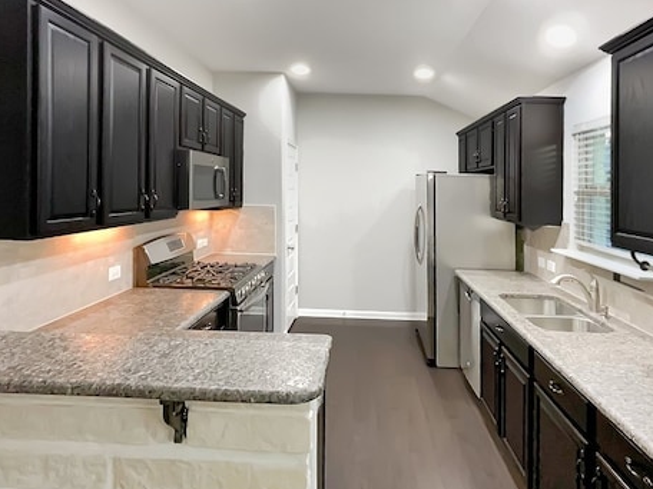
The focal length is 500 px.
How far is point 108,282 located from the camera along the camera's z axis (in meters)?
3.12

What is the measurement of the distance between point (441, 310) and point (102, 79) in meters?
3.35

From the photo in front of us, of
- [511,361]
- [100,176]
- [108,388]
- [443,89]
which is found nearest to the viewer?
[108,388]

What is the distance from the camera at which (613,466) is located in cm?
160

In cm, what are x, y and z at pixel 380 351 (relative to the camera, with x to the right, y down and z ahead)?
(56, 111, 511)

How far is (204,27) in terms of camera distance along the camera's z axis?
3.84 meters

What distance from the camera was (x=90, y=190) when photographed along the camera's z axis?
229 cm

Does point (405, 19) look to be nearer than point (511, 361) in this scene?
No

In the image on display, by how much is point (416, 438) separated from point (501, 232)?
2195 millimetres

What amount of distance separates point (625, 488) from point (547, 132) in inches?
112

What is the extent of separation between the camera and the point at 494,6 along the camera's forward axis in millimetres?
3118

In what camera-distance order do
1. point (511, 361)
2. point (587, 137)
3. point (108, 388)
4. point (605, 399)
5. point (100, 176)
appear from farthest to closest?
point (587, 137) → point (511, 361) → point (100, 176) → point (605, 399) → point (108, 388)

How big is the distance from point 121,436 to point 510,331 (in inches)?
91.3

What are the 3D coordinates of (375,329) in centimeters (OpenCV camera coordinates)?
(60, 102, 590)

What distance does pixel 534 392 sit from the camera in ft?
8.03

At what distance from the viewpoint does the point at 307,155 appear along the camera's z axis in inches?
250

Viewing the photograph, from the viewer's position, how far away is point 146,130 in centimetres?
290

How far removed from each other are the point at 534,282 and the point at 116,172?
125 inches

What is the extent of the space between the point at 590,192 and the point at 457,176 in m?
1.41

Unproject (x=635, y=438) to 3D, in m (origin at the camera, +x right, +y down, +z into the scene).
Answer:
(0.89, 0.56, 1.38)

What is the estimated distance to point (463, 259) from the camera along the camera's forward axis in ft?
15.0

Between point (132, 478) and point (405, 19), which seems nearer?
point (132, 478)

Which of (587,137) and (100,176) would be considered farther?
(587,137)
